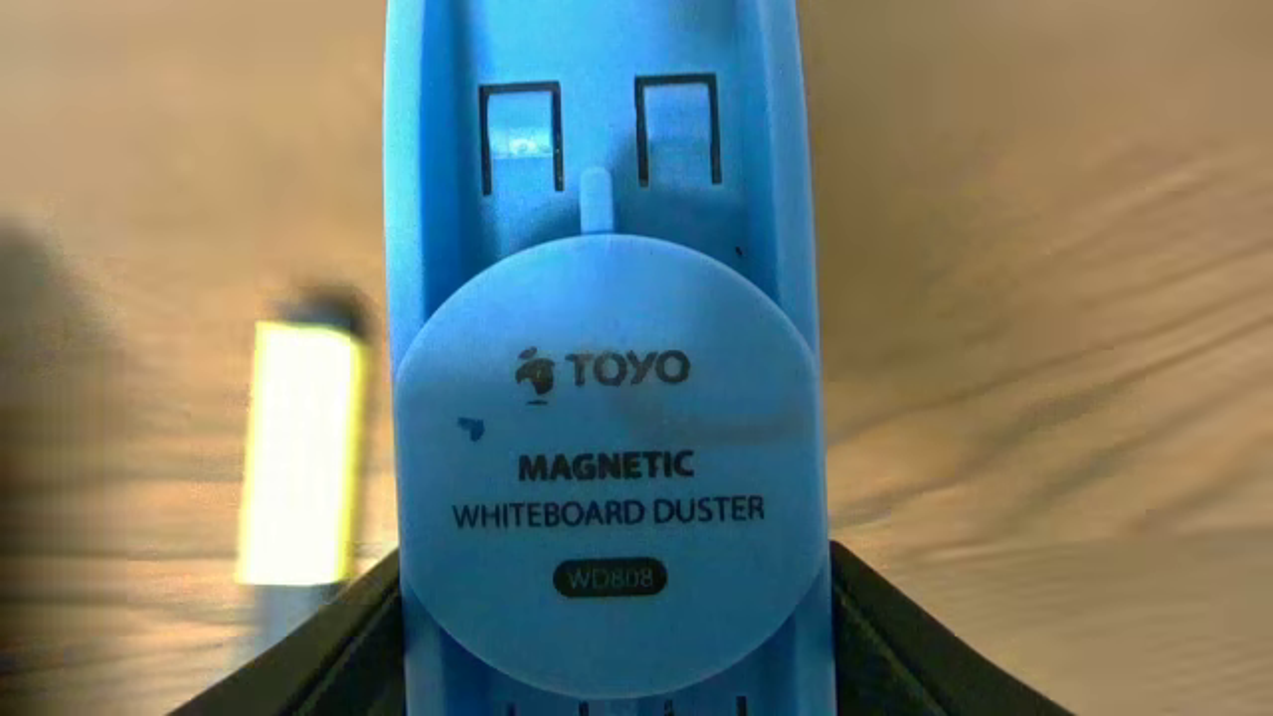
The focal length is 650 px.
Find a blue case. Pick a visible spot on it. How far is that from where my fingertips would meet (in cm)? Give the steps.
Where the fingertips would meet: at (629, 592), depth ≈ 9.5 cm
Blue case: at (599, 201), depth ≈ 7.6 cm
Forward = object depth − fingertip depth = 7.6 − 9.5 = -1.9 cm
Right of the fingertips ≈ -0.3 cm
Down from the fingertips ≈ -5.3 cm
Total distance = √(forward² + right² + down²) = √((-1.9)² + (-0.3)² + (-5.3)²) = 5.6 cm
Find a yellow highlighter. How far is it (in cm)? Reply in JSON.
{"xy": [299, 508], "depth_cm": 19.2}
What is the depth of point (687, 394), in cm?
6.9
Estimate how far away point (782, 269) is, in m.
0.076
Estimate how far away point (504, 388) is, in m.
0.069
